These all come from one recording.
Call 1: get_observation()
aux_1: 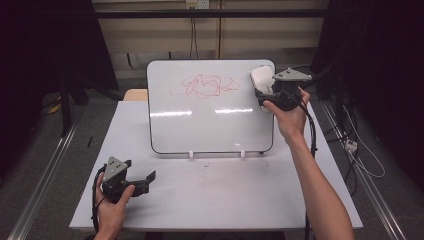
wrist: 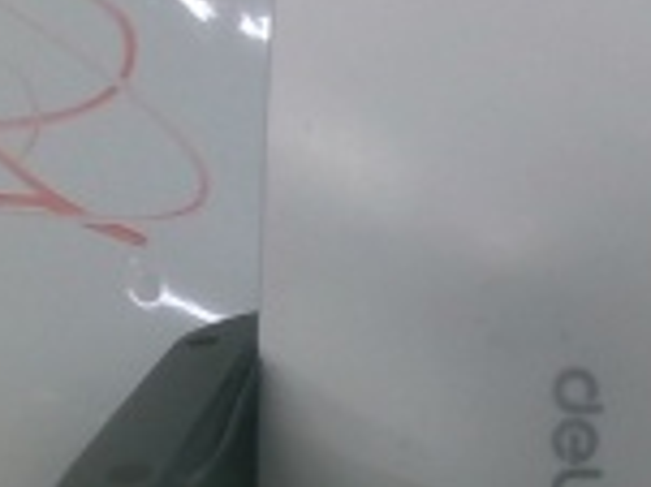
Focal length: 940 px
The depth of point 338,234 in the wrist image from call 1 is 9 centimetres.
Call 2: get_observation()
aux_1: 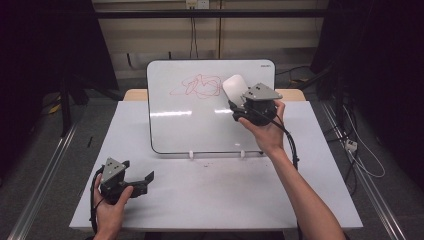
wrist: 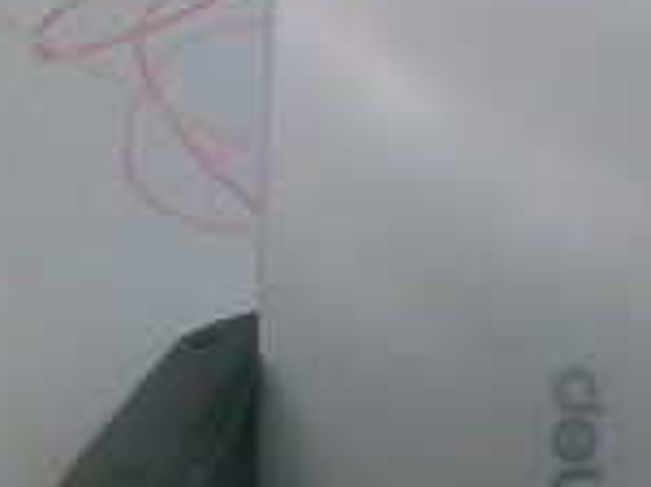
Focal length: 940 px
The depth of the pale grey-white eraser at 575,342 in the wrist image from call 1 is 8 centimetres.
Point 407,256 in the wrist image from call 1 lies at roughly 9 centimetres from the camera.
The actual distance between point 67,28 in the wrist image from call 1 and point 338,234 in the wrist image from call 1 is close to 11 centimetres.
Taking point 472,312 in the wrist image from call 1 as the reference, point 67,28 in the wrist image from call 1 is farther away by 10 centimetres.
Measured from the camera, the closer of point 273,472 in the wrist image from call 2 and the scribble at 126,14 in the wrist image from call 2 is point 273,472 in the wrist image from call 2.
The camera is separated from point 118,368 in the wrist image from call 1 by 17 centimetres.
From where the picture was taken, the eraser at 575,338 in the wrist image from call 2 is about 8 centimetres away.
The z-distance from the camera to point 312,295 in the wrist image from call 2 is 9 centimetres.
